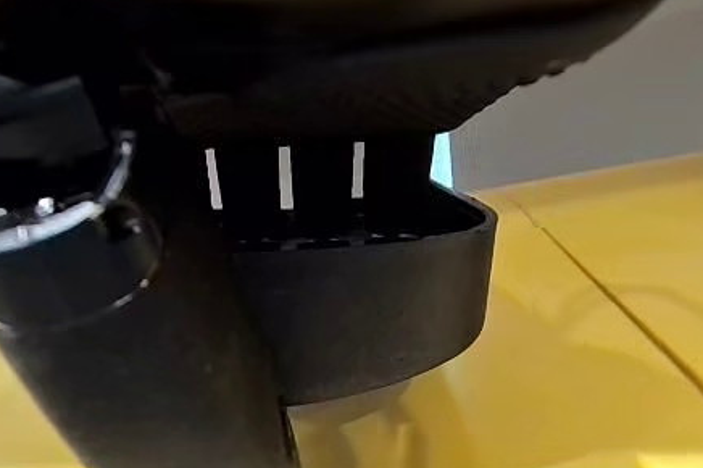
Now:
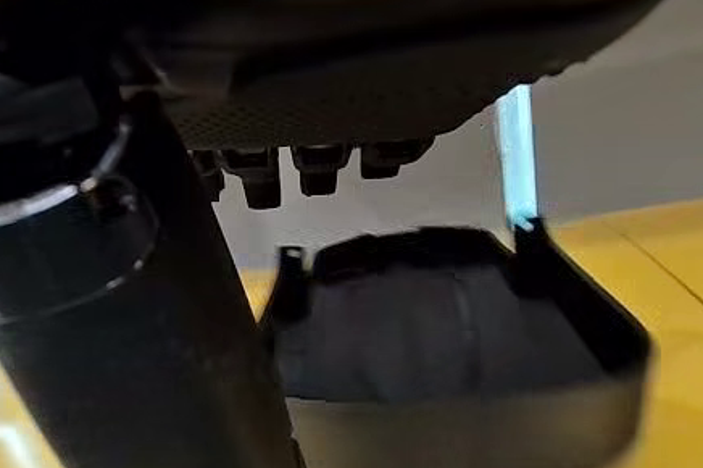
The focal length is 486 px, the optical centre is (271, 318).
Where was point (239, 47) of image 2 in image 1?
on the gripper
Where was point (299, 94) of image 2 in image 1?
on the gripper
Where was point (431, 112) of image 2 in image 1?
on the gripper
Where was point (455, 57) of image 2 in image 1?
on the gripper
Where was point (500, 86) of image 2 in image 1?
on the gripper
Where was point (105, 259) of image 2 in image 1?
on the gripper
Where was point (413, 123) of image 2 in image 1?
on the gripper
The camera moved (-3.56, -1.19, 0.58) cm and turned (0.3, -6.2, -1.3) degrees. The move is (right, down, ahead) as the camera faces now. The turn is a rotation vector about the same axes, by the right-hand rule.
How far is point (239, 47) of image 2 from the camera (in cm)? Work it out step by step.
Same point in image 1: it moves with the camera, so can't triangulate
Depth by eye ≈ 5.6 cm
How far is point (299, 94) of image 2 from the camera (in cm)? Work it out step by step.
Same point in image 1: it moves with the camera, so can't triangulate
Depth by eye ≈ 6.6 cm
